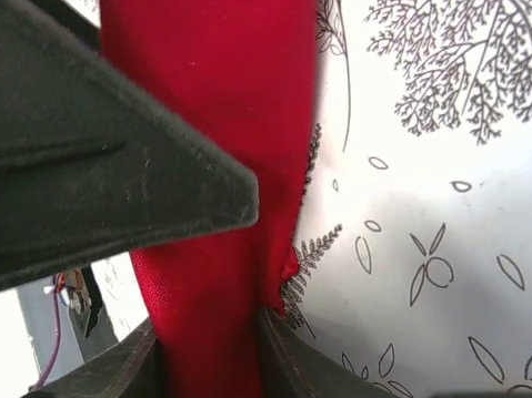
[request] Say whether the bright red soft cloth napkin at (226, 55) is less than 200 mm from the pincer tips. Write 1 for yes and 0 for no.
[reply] 1
